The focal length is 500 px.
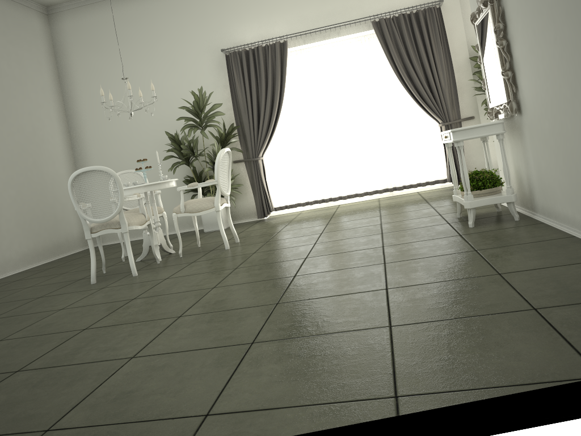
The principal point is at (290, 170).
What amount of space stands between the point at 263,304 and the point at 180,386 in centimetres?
100

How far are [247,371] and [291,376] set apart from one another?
206 mm

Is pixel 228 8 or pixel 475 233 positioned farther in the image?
pixel 228 8

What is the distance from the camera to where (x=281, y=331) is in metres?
2.33

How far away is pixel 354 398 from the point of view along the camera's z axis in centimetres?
156

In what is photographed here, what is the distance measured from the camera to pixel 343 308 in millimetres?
2506

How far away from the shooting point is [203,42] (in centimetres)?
784

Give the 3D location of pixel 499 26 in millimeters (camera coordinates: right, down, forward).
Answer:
(1599, -1105, 3841)

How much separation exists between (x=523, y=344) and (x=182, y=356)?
4.60ft

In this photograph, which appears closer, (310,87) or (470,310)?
(470,310)

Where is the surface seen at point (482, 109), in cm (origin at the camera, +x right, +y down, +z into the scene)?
(287, -92, 748)

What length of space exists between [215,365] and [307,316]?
59 centimetres

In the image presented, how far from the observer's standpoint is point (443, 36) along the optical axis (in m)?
7.09

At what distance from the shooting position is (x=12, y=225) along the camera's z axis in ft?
21.9

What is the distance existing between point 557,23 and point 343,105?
4.61 m

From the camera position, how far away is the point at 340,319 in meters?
2.34

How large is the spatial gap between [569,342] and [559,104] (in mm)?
1856

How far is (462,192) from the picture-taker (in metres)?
4.29

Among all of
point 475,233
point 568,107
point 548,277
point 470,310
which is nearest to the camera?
point 470,310

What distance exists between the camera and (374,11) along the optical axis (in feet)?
24.2

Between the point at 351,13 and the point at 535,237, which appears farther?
the point at 351,13

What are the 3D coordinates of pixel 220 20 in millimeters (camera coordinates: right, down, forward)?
(-1088, -2335, 7779)

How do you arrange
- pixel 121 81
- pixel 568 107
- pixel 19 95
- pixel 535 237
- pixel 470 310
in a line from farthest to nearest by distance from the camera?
pixel 121 81
pixel 19 95
pixel 535 237
pixel 568 107
pixel 470 310
